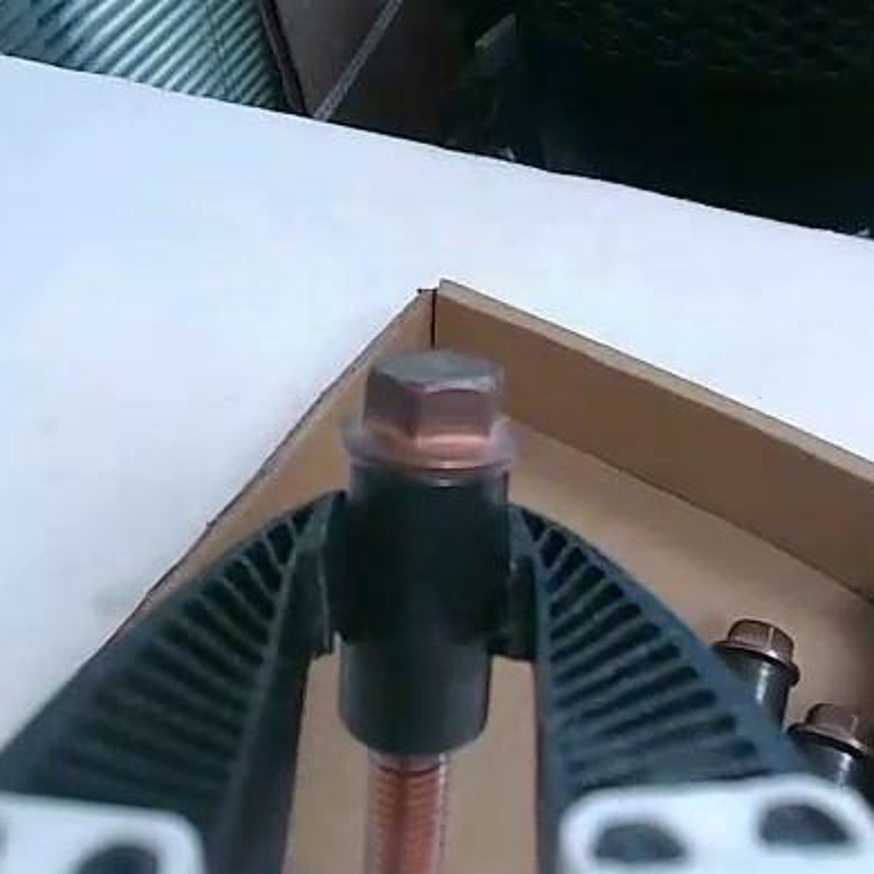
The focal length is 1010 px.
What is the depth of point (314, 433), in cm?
28.5
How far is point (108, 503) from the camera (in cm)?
31.3
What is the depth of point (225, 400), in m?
0.337
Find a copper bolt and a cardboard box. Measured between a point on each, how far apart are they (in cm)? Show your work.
Copper bolt: pixel (406, 789), depth ≈ 13.3 cm
Cardboard box: pixel (740, 516), depth ≈ 29.5 cm
Offset in the image plane ≈ 9.0 cm
Depth offset = 29.5 − 13.3 = 16.2 cm
Total distance = √(offset in the image plane² + depth offset²) = √(9.0² + 16.2²) = 18.5 cm
